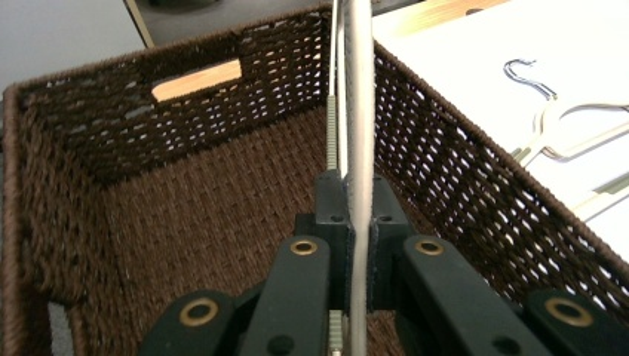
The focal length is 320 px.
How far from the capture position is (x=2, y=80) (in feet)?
3.608

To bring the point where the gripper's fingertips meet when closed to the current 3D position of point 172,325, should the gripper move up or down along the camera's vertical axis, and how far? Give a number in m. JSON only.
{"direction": "down", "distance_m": 0.018}

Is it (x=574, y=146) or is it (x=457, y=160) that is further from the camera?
(x=574, y=146)

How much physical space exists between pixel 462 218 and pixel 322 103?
20.8 cm

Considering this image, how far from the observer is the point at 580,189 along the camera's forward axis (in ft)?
1.072

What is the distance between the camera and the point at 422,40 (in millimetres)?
473

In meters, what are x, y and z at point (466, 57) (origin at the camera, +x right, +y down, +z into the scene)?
(0.214, -0.171, 0.451)

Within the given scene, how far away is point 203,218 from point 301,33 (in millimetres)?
197

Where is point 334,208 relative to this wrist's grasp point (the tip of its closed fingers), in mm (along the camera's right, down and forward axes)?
(-4, 1, -24)

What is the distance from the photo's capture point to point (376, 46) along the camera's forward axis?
257 mm

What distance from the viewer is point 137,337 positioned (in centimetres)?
23.9

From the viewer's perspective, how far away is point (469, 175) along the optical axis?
0.732 feet

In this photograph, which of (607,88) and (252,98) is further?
(607,88)

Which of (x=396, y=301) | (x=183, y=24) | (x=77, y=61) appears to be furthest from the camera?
(x=183, y=24)

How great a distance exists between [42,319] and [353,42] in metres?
0.191

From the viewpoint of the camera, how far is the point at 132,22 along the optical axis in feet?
3.919

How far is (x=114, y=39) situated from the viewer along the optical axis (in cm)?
119.9

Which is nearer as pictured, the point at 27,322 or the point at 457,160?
the point at 27,322

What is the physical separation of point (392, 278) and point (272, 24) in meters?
0.267

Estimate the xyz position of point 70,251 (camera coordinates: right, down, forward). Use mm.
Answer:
(-157, 47, 205)

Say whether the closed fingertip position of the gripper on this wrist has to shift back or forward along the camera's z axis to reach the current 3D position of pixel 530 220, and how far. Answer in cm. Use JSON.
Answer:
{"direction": "forward", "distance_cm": 7.7}

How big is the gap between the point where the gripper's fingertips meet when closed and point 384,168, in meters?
0.222

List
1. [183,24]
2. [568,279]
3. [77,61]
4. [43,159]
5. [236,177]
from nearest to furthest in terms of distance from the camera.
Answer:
[568,279], [43,159], [236,177], [77,61], [183,24]

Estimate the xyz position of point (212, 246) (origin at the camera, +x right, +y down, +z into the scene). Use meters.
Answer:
(-0.089, 0.060, 0.281)

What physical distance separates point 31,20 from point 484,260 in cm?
142.7

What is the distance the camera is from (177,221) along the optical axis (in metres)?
0.294

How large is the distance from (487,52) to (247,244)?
0.427 m
